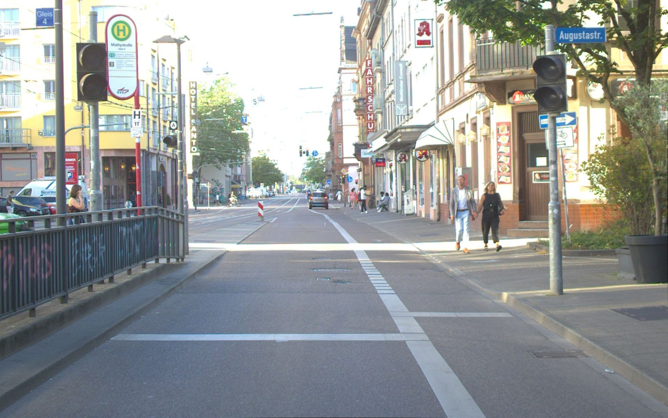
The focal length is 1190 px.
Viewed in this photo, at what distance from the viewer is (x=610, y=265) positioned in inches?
840

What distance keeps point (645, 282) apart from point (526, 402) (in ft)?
30.4

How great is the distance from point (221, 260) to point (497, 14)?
793 cm

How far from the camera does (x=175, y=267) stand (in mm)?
19644

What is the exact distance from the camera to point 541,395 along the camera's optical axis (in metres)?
8.64

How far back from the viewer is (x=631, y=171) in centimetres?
1826

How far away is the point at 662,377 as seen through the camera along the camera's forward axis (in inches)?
352

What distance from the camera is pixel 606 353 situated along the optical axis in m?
10.6

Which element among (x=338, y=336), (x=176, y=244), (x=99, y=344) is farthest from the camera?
(x=176, y=244)

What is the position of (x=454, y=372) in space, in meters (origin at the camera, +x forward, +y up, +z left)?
(9.67, -1.35, -1.00)

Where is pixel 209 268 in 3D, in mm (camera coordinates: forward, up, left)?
(21119, -1118, 2171)

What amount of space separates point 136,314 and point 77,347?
2.70 metres

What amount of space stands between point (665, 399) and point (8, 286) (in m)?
5.48

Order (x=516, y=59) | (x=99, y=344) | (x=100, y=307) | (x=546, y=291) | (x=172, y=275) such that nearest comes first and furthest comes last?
1. (x=99, y=344)
2. (x=100, y=307)
3. (x=546, y=291)
4. (x=172, y=275)
5. (x=516, y=59)

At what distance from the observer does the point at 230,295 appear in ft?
54.4

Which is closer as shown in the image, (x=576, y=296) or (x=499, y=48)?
(x=576, y=296)

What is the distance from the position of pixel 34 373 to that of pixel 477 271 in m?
13.4

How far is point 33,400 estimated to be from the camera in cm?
837

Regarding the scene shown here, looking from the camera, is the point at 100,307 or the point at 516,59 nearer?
the point at 100,307

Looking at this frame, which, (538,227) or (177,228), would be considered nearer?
(177,228)

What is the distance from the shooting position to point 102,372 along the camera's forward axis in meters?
9.63

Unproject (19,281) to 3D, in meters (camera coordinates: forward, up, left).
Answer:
(10.57, -0.68, 2.77)

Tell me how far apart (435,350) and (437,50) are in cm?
4043
